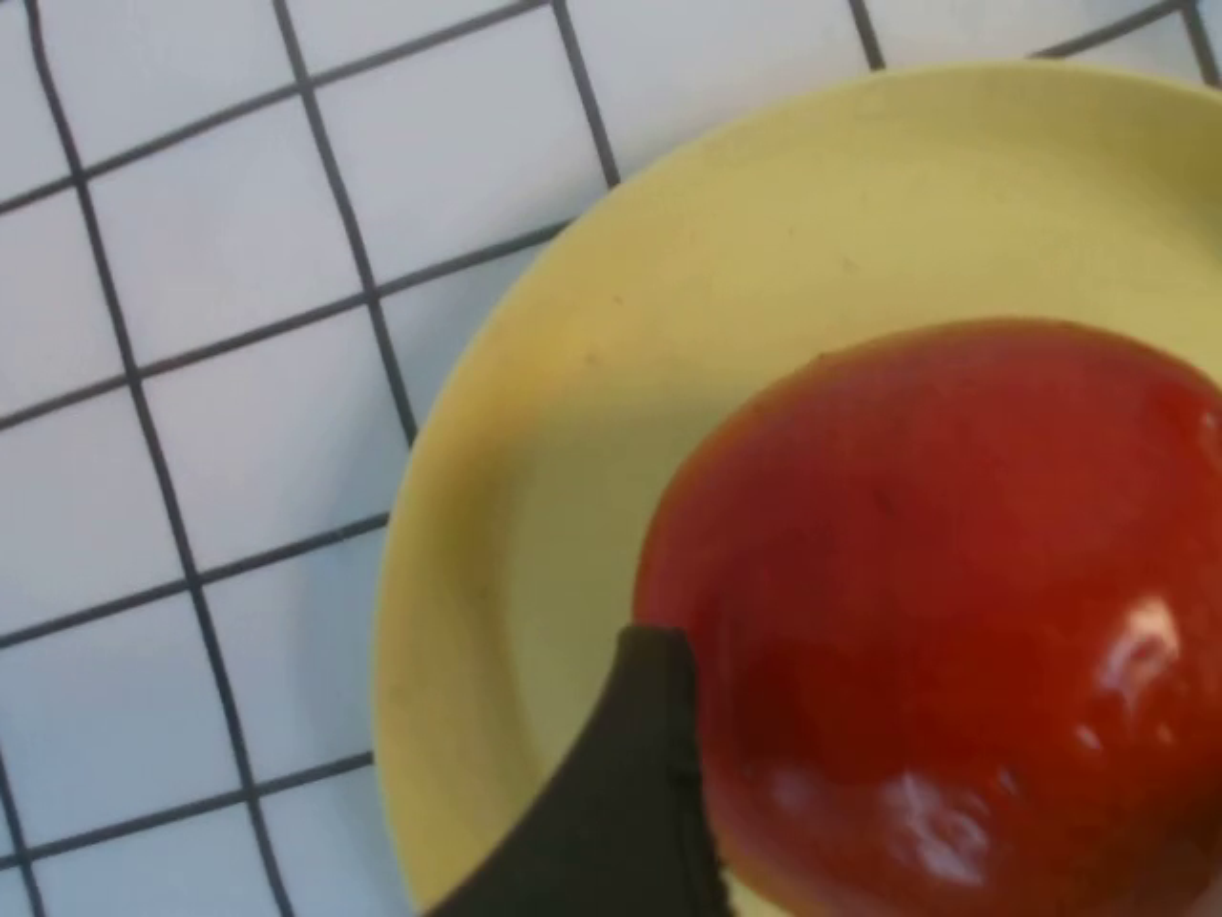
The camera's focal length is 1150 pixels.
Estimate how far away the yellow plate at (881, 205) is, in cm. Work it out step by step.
True size ≈ 15.0 cm
Edge pixels: (377, 645), (1207, 92)
Apparent size = √((1207 − 377)² + (645 − 92)²) = 997 px
Distance = focal length × true size ÷ apparent size = 1150 × 15.0 ÷ 997 = 17.3 cm
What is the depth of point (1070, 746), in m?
0.09
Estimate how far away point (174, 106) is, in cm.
21.9
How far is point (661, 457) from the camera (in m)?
0.20
